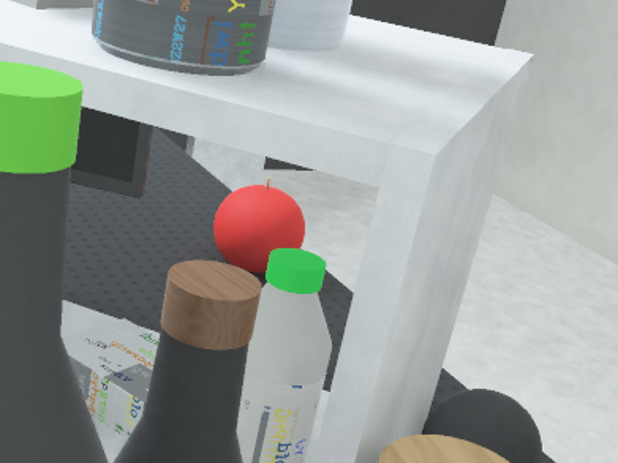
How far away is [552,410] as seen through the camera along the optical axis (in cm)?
248.2

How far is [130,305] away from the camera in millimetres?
811

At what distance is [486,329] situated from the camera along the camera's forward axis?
112.66 inches

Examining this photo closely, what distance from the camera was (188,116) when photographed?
1.227 ft

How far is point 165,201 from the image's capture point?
106.3 centimetres

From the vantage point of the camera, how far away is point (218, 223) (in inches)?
35.61

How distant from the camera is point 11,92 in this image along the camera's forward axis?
20.9 centimetres

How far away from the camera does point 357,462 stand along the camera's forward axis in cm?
40.2
